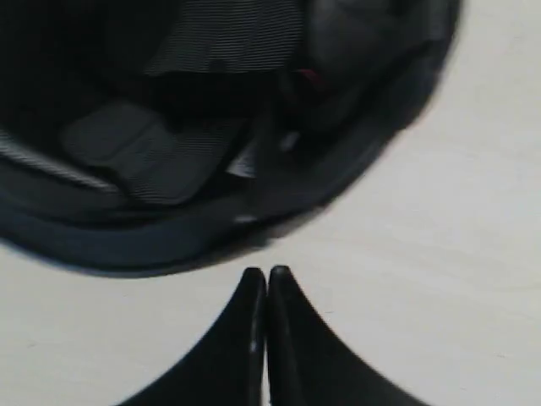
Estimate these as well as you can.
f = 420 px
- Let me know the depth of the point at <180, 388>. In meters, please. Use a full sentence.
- The point at <180, 388> appears at a camera distance of 0.063 m.
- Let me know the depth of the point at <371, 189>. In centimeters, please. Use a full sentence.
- Looking through the camera, the point at <371, 189> is about 29.5 cm away.
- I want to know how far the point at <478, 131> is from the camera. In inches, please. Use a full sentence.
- Along the camera's viewing axis, the point at <478, 131> is 11.8 in out.
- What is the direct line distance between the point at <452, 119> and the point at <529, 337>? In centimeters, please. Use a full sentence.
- A string stretched from the point at <452, 119> to the point at <529, 337> would measure 15.7 cm.
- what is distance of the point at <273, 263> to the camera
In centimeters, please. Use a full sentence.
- The point at <273, 263> appears at a camera distance of 28.9 cm.
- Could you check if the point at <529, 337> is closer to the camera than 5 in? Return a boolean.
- False
